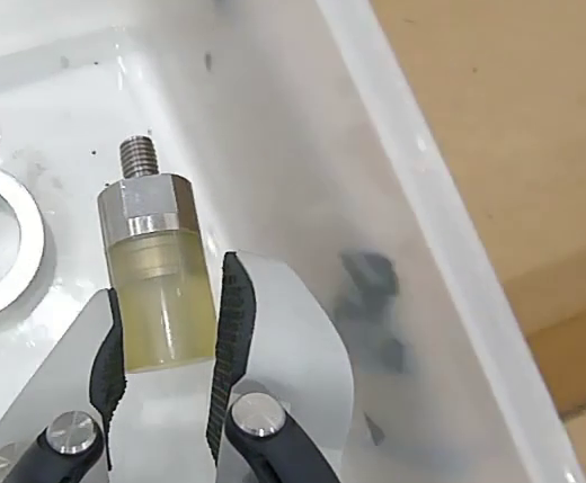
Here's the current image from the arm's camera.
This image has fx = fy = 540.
Question: In terms of distance from the camera, by what margin does the surface at (240, 227) exceed the surface at (557, 482)?
Answer: 82 mm

Question: Is the surface at (101, 390) or the surface at (180, 239) the nearer one?
Answer: the surface at (101, 390)

Question: depth from camera for the surface at (216, 17)
Answer: 139 mm

Question: Where along the depth axis is the surface at (443, 402), counting from the camera?
Answer: 107 mm

Question: Is the camera more than 210 mm away from the surface at (512, 444)?
Answer: no

Question: Estimate the real-world distance between the surface at (240, 227) and the surface at (443, 402).
Answer: 87 mm

